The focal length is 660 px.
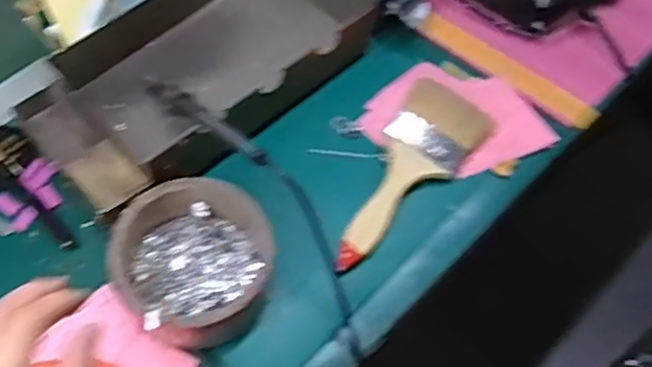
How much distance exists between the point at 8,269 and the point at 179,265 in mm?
151

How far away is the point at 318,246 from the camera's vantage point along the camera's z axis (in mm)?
503

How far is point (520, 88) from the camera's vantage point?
66.1 cm

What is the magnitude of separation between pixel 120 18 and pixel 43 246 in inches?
9.26

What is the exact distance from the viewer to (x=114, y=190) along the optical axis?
21.12 inches

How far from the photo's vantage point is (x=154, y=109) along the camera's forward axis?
61.4 cm

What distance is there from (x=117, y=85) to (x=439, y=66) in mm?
322

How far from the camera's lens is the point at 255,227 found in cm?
52.9

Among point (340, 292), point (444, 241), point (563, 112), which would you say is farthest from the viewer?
point (563, 112)

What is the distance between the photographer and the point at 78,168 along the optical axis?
54.6 centimetres

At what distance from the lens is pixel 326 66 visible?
60.6 cm

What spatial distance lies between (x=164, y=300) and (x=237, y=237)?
8.2cm

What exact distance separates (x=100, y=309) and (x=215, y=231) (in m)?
0.115

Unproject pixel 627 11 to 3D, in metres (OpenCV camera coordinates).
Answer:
(0.290, -0.172, 0.695)

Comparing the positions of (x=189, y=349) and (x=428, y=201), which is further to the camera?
(x=428, y=201)

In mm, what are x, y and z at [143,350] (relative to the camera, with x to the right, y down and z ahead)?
(-140, 126, 496)

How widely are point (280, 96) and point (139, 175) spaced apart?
143 mm

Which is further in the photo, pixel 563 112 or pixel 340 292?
pixel 563 112

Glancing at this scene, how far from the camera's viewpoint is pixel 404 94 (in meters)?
0.615

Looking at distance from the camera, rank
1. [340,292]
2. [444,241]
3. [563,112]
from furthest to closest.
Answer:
[563,112]
[444,241]
[340,292]

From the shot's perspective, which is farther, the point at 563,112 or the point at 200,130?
the point at 563,112

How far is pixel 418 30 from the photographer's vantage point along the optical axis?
66.8 centimetres

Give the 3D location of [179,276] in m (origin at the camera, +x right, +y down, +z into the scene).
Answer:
(-0.119, 0.075, 0.527)
